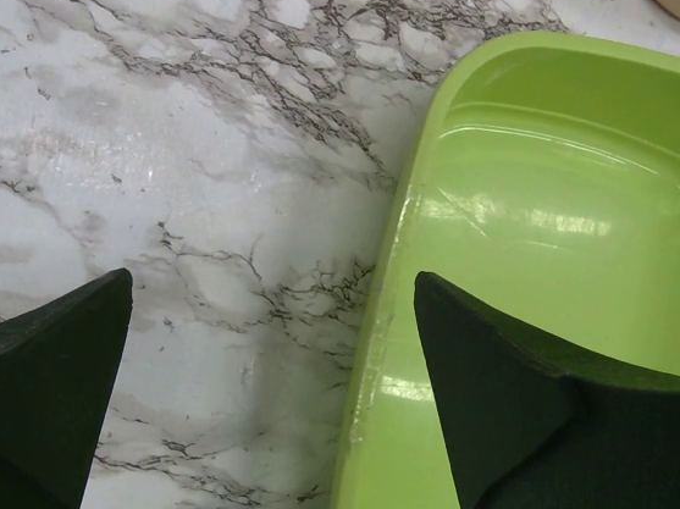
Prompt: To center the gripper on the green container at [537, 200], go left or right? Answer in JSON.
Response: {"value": "right"}

